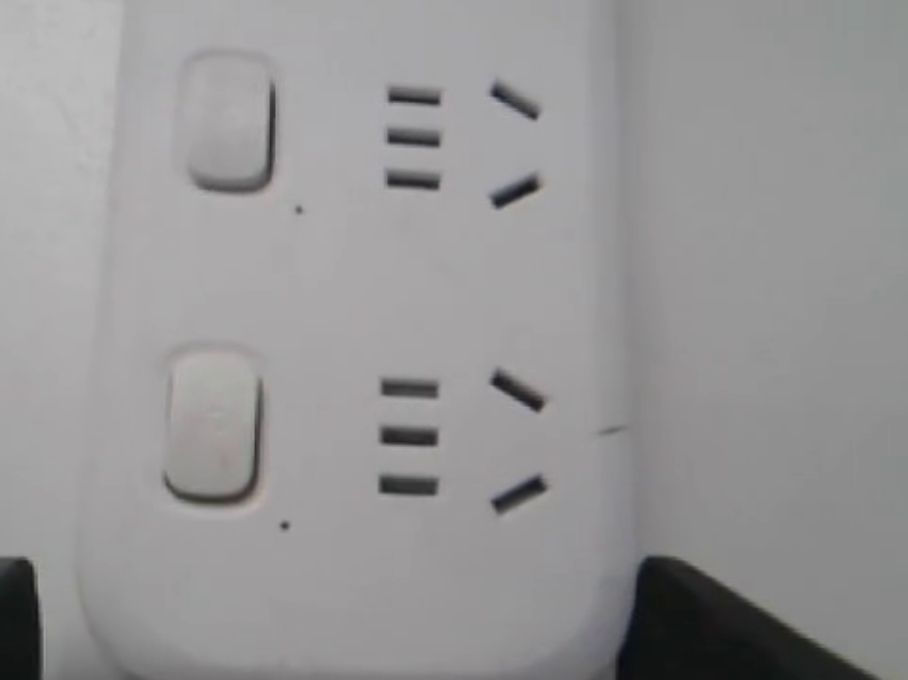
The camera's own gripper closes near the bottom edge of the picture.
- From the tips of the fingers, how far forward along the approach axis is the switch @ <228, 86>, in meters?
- 0.036 m
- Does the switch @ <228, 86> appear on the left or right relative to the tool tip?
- Left
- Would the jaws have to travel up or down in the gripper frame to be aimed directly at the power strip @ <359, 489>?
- Up
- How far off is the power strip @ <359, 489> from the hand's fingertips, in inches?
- 0.9 in
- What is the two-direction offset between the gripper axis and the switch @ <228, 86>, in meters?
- Left 0.015 m / up 0.069 m
